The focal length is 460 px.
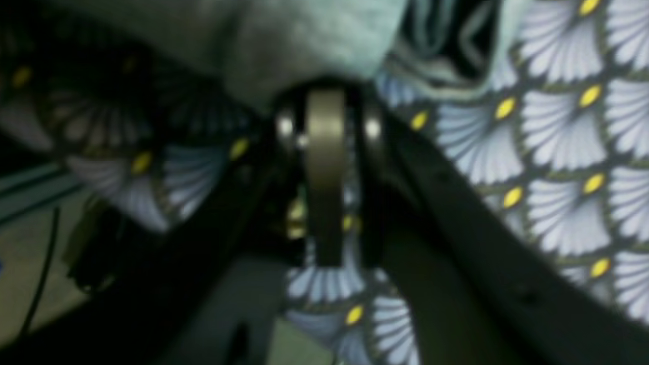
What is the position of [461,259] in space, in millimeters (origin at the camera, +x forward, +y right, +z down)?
(64, 19, 11)

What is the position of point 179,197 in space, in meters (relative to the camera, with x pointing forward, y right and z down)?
(0.135, -0.042, 0.004)

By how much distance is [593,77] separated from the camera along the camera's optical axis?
131 mm

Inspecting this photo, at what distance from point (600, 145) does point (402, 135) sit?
80 millimetres

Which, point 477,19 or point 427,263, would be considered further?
point 477,19

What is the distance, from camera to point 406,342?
146mm

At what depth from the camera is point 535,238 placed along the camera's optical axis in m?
0.143

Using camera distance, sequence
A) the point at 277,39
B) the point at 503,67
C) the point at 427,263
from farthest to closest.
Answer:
the point at 503,67, the point at 277,39, the point at 427,263

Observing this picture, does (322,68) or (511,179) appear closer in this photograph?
(322,68)

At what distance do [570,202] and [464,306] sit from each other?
0.096 metres

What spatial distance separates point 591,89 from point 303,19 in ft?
0.302

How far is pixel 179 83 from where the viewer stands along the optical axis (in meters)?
0.129

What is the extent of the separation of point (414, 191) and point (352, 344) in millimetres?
81

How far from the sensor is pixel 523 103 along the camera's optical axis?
0.133 metres

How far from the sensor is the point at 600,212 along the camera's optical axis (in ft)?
0.464

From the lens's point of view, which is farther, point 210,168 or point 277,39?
point 210,168

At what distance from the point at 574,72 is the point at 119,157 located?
13.5cm

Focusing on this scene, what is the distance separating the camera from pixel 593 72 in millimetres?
131

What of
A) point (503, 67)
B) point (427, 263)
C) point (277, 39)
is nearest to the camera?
point (427, 263)

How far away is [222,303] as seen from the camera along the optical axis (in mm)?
64

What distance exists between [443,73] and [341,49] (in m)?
0.037

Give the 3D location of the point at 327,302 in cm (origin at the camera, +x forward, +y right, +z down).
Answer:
(14.2, 0.1, 3.6)

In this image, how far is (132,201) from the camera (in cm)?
13.5
